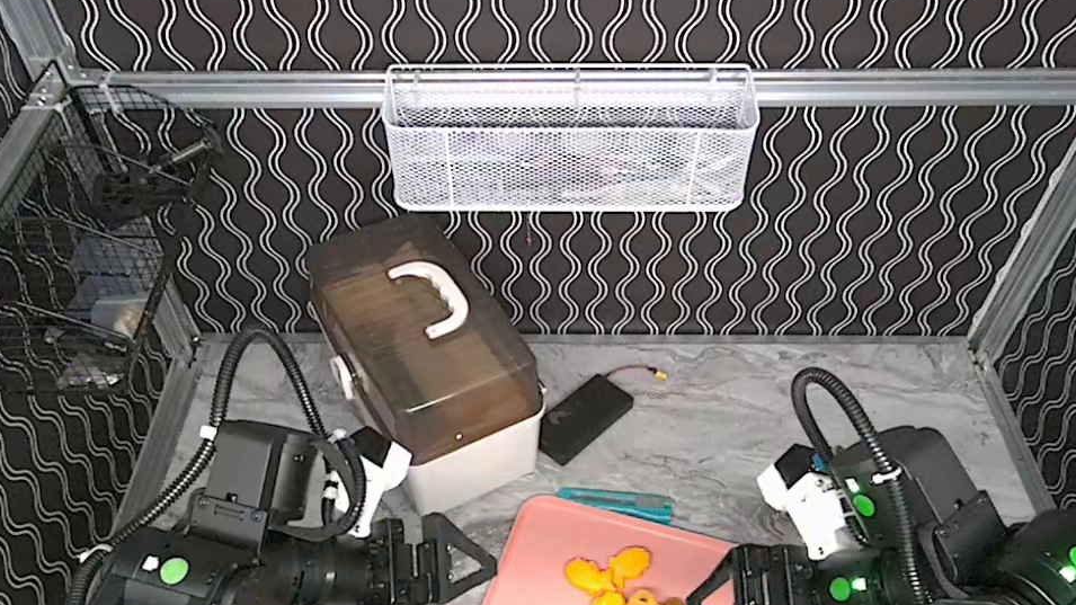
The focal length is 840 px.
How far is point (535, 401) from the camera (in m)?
0.971
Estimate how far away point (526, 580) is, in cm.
97.6
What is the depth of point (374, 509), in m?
0.627
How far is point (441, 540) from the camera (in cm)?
60.3
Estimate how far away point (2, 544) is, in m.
0.858
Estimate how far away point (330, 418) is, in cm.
113.3
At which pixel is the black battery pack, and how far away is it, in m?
(592, 407), 1.122 m
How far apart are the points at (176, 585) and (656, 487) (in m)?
0.694
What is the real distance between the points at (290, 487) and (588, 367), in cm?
69.1
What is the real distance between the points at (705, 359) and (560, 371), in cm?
21.1
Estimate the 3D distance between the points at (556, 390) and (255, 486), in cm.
67.7
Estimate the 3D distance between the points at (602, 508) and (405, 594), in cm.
48.9
